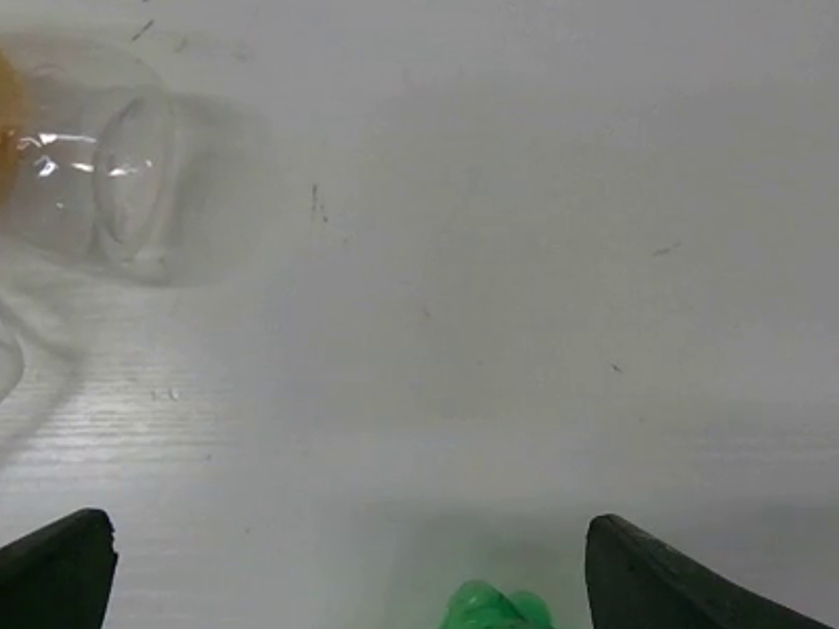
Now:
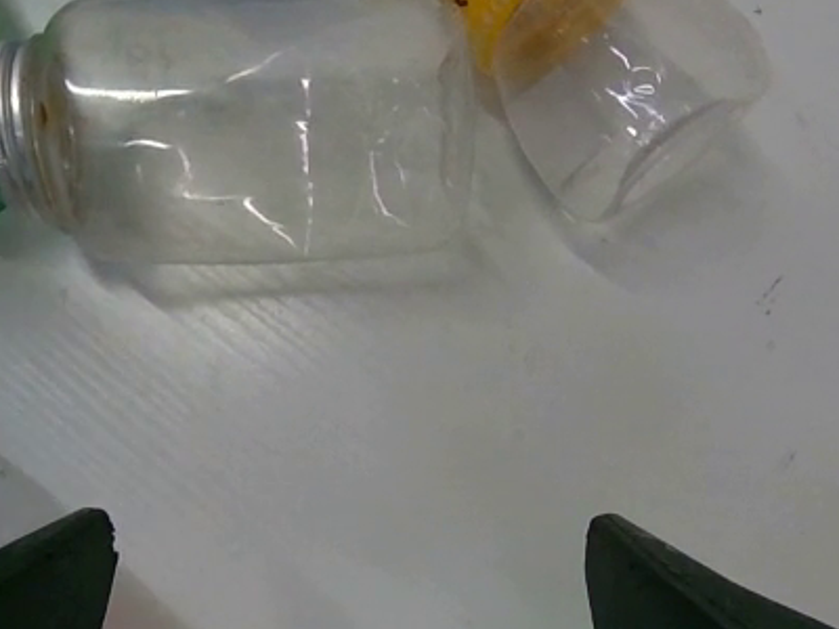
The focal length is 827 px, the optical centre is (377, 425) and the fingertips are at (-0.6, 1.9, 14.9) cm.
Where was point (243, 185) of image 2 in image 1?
out of view
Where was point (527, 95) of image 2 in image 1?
[14, 202]
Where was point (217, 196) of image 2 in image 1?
out of view
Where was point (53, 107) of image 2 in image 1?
out of view
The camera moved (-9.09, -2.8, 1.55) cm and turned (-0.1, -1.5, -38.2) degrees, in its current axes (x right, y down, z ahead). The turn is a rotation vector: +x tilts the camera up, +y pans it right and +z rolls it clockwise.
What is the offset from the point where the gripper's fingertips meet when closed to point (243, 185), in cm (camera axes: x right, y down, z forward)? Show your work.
In image 1: out of view, so can't triangulate
Estimated depth ≈ 24.7 cm
Right of the camera = (x - centre x) × depth / focal length = (243 - 377) × 24.7 / 827 = -4.0 cm
Down from the camera = (y - centre y) × depth / focal length = (185 - 425) × 24.7 / 827 = -7.2 cm
Offset = (right, down, depth) - fingertips = (-4.0, -7.2, 24.7) - (-0.6, 1.9, 14.9) = (-3.4, -9.1, 9.8) cm
Is that point where the fingertips would close? no
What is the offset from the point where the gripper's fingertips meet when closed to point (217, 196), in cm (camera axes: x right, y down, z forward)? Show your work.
In image 1: out of view, so can't triangulate
Estimated depth ≈ 24.6 cm
Right of the camera = (x - centre x) × depth / focal length = (217 - 377) × 24.6 / 827 = -4.8 cm
Down from the camera = (y - centre y) × depth / focal length = (196 - 425) × 24.6 / 827 = -6.8 cm
Offset = (right, down, depth) - fingertips = (-4.8, -6.8, 24.6) - (-0.6, 1.9, 14.9) = (-4.2, -8.7, 9.7) cm
Is that point where the fingertips would close? no
